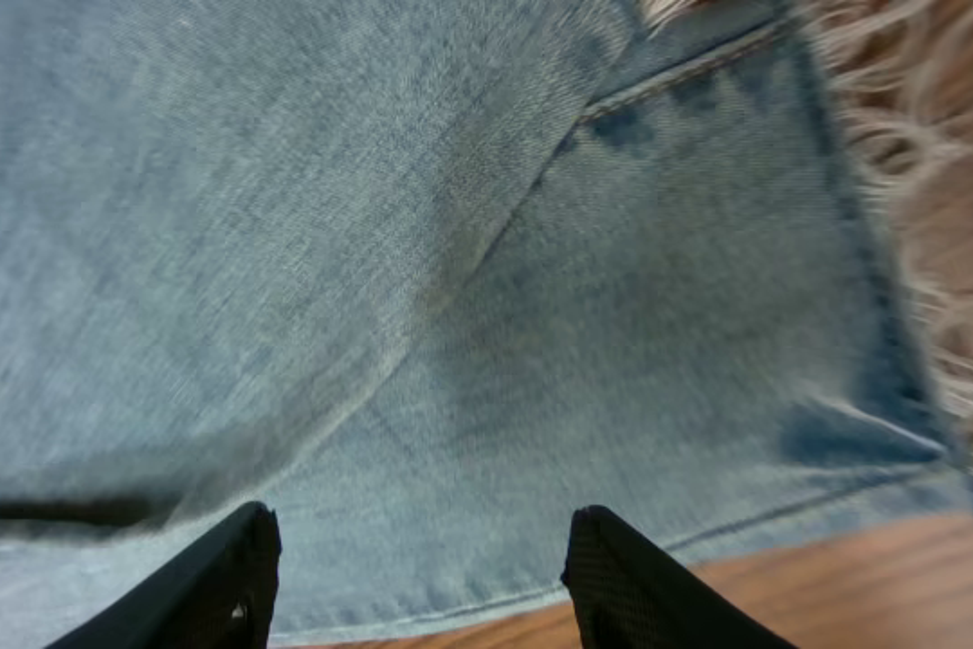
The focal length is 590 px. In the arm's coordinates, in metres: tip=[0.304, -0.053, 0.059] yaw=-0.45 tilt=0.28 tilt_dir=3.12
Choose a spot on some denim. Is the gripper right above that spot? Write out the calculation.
Denim: pixel (417, 269)
Going straight down, the gripper lands at: (489, 327)
Gap right in the picture ≈ -0.019 m
Gap up in the picture ≈ 0.014 m
Picture right, in the arm's axes = (cos(yaw), sin(yaw)) = (cos(-0.45), sin(-0.45)) = (0.900, -0.435)
Picture up, in the arm's axes = (-sin(yaw), cos(yaw)) = (0.435, 0.900)
Move = gap right · picture right + gap up · picture up = -0.019 · (0.900, -0.435) + 0.014 · (0.435, 0.900) = (-0.011, 0.021) m
Target = tip + move = (0.304, -0.053) + (-0.011, 0.021) = (0.293, -0.032) m
Length of the move = √((-0.011)² + 0.021²) = 0.024 m
Lined up (within 0.02 m)? 0.024 ≥ 0.02, so no
